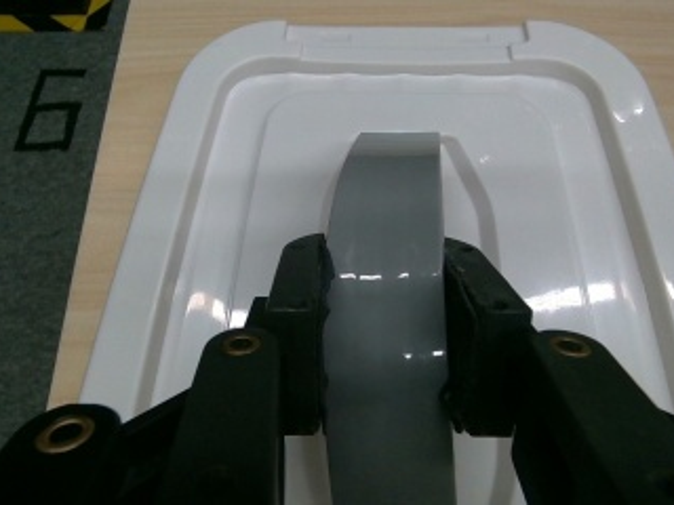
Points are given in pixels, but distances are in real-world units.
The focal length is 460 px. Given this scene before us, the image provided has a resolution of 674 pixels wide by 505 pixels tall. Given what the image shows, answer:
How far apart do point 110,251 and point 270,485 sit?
144 mm

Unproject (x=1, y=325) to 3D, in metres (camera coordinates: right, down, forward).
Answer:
(-0.580, 0.126, 0.786)

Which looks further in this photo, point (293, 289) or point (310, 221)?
point (310, 221)

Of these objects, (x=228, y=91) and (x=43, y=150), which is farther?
(x=43, y=150)

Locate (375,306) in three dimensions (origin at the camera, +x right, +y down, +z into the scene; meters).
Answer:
(0.007, 0.010, 0.087)

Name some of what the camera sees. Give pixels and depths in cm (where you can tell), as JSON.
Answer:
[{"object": "grey curved band", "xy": [388, 198]}, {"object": "white plastic lid", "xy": [578, 211], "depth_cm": 15.9}]

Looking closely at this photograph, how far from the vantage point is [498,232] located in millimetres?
150

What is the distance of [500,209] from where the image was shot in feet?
0.512

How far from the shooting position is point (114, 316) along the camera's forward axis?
0.495ft

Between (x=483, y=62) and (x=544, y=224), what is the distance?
0.078m

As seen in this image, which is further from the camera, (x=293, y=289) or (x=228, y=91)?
(x=228, y=91)

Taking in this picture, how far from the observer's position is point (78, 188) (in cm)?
88.5

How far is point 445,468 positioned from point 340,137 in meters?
0.130

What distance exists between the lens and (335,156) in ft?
0.580

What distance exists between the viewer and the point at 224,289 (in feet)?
0.516

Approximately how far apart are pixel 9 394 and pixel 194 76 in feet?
2.603

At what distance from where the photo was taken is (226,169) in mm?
176

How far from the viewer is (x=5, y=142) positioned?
924mm
